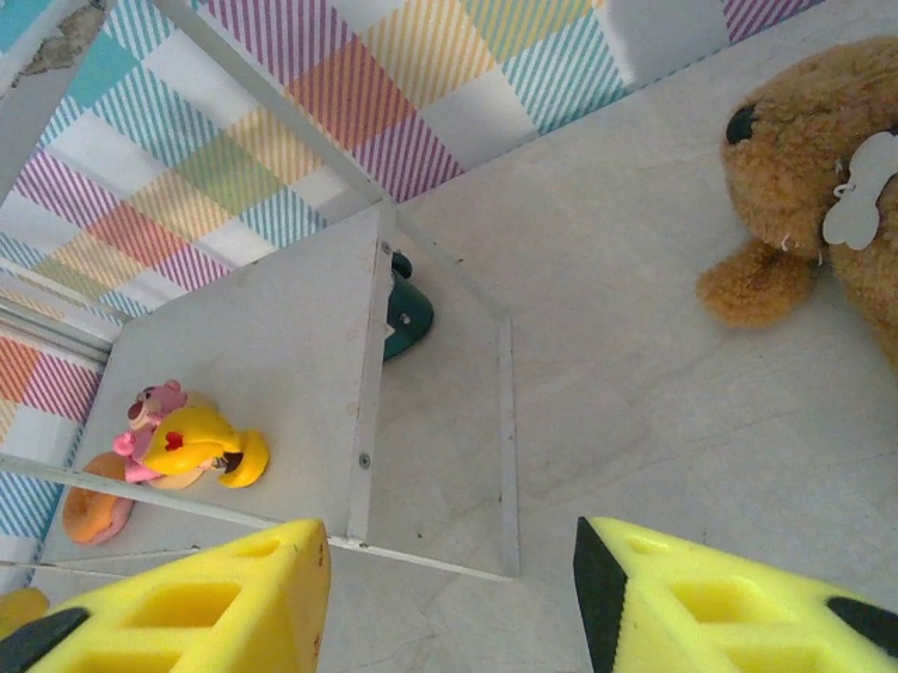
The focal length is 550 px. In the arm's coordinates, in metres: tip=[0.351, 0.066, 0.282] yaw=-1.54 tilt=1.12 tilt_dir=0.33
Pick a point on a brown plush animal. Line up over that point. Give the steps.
Brown plush animal: at (813, 184)
Going straight down, the gripper lands at: (720, 643)
Offset right in the image ~ 0.109 m
Offset up in the image ~ 0.193 m
Image right, in the arm's axes = (cos(yaw), sin(yaw)) = (cos(-1.54), sin(-1.54)) = (0.031, -1.000)
Image up, in the arm's axes = (-sin(yaw), cos(yaw)) = (1.000, 0.031)
Move = offset right * image right + offset up * image up = 0.109 * (0.031, -1.000) + 0.193 * (1.000, 0.031) = (0.196, -0.103) m
Goal = tip + move = (0.351, 0.066) + (0.196, -0.103) = (0.547, -0.037) m
Distance to move = sqrt(0.196**2 + (-0.103)**2) = 0.221 m
Lined up already (within 0.02 m)? 0.221 >= 0.02, so no
